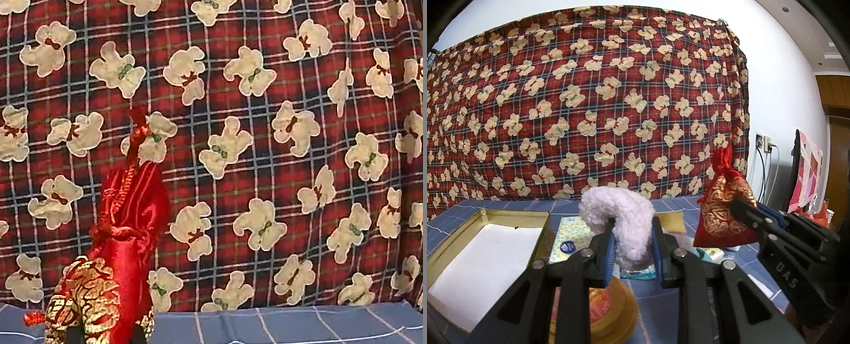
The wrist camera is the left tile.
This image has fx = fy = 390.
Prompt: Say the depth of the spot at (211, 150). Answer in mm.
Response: 534 millimetres.

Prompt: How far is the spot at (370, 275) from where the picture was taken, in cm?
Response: 57 centimetres.

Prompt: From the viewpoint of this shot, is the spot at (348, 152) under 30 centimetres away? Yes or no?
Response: No.

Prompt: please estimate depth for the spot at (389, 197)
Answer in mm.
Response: 579 millimetres.

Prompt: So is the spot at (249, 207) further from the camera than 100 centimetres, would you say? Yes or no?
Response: No.

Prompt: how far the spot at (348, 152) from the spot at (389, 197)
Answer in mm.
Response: 104 millimetres.

